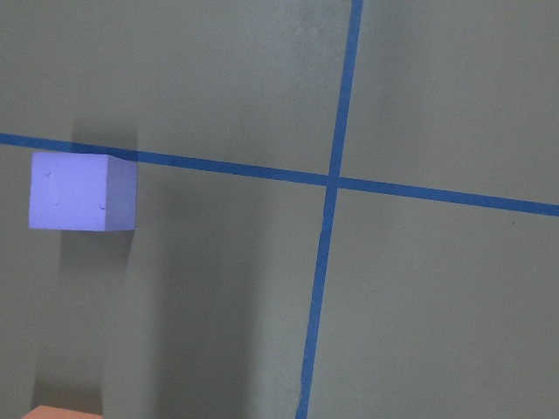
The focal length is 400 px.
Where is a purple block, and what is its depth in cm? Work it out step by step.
Location: (80, 191)
Opposite edges: (81, 229), (84, 153)
Size in pixels = sqrt((84 - 81)^2 + (229 - 153)^2) = 76 px
Physical size: about 5.9 cm
Distance from the camera = focal length * physical size / size in pixels = 400 * 5.9 / 76 = 31.1 cm
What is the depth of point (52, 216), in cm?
31.4
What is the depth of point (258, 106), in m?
0.371
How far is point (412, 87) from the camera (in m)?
0.367
